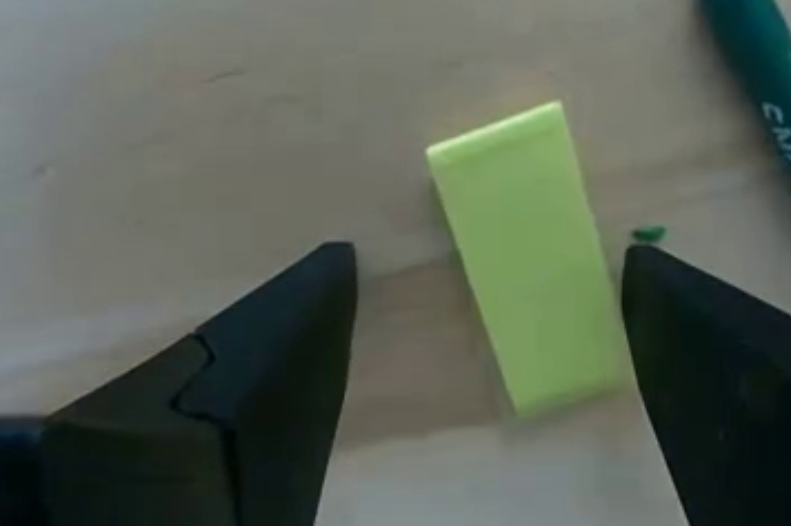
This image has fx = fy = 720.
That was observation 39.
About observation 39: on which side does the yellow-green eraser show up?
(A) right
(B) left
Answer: A
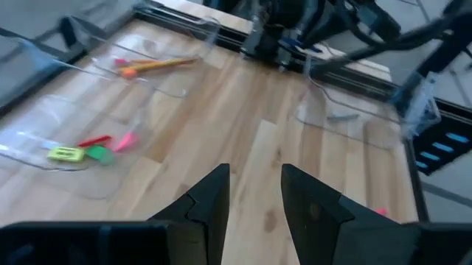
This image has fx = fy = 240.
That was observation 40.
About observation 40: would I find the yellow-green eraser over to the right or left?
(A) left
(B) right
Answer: A
